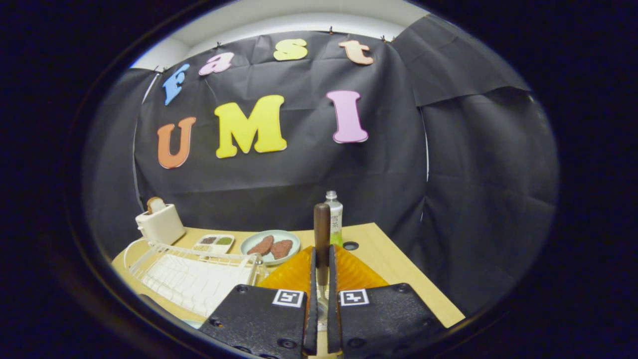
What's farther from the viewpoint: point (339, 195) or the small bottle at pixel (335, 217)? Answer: It would be point (339, 195).
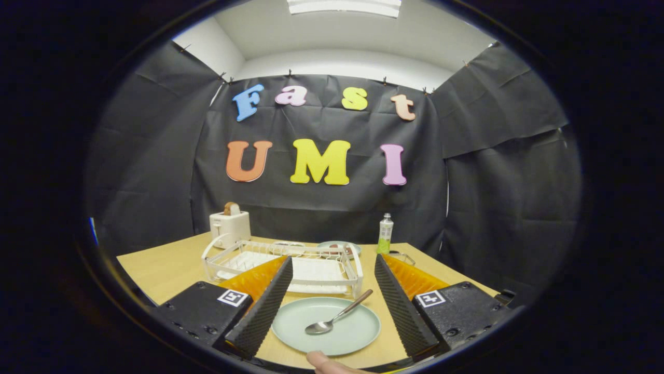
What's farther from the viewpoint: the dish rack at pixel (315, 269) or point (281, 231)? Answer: It would be point (281, 231).
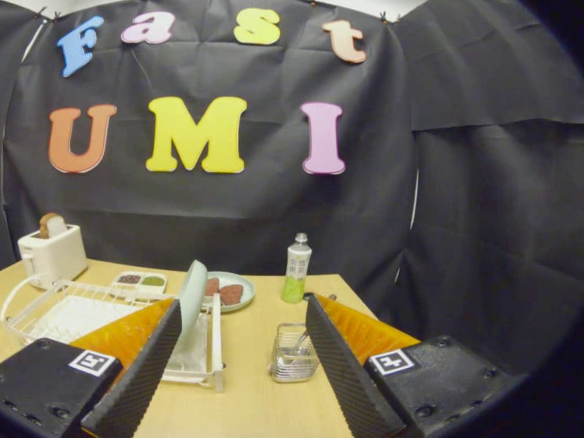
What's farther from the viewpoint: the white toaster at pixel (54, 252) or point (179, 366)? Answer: It would be the white toaster at pixel (54, 252).
